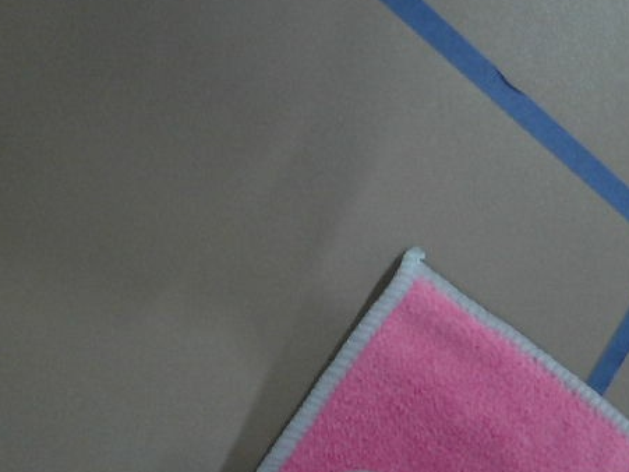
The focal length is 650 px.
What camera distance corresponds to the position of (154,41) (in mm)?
200

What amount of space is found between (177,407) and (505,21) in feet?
0.570

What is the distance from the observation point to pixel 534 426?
24.2 cm

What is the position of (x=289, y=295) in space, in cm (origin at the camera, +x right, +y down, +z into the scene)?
(-0.8, 2.0, 21.7)

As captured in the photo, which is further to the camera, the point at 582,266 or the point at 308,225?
the point at 582,266

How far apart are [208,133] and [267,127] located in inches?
0.75

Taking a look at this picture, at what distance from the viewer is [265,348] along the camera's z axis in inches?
8.50

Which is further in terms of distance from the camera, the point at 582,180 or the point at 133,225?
the point at 582,180

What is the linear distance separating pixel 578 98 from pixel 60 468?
217 millimetres

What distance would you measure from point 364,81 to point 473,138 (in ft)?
0.147

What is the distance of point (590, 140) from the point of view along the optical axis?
24.0 centimetres

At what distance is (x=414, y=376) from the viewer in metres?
0.230

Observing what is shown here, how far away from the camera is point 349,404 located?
22.4cm

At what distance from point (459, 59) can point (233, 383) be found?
13.5 cm

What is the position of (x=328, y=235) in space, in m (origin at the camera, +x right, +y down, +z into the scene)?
(0.005, 0.000, 0.218)

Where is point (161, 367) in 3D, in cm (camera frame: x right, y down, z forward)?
(-4.9, 4.2, 20.8)

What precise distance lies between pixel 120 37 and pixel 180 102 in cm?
2.6

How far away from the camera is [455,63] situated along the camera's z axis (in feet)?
0.737

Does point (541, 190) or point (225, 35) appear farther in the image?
point (541, 190)

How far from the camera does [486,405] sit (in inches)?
9.33

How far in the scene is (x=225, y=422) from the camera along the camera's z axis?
8.45 inches
